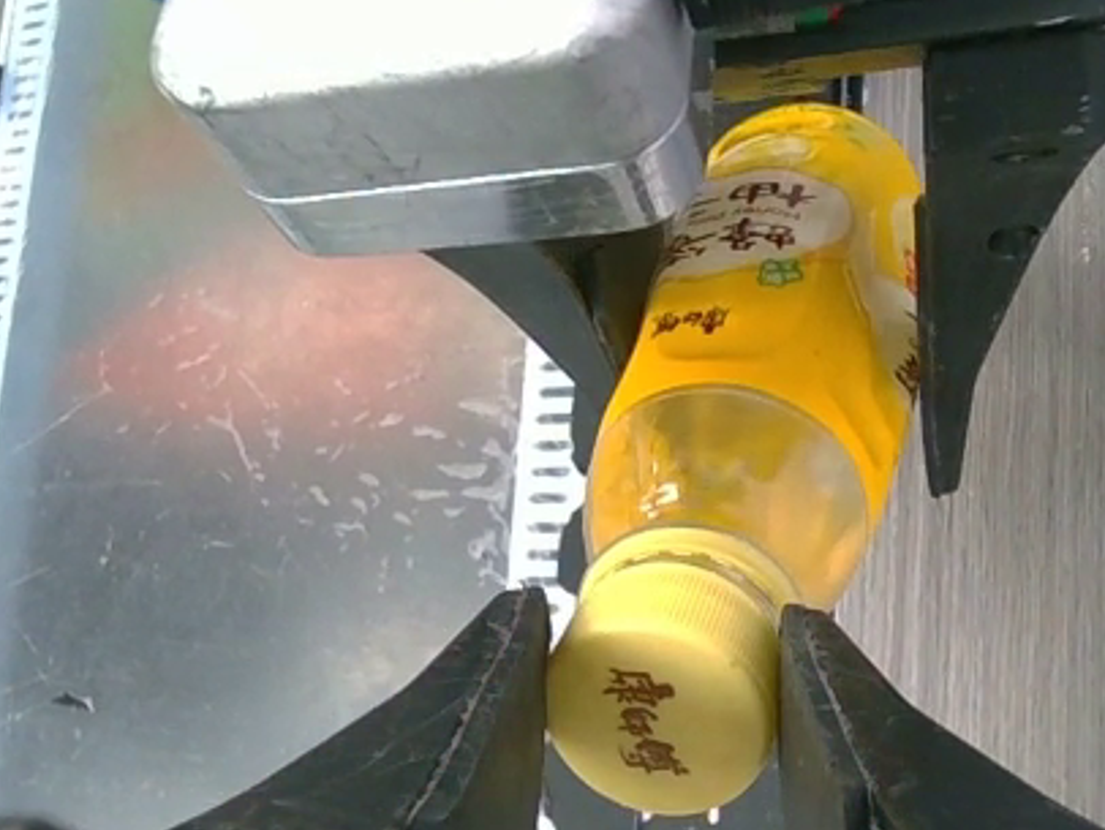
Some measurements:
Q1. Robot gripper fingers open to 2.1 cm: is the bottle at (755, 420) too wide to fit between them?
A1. yes

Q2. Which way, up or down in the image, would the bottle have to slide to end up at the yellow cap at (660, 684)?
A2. down

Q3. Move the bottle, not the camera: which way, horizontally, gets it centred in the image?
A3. left

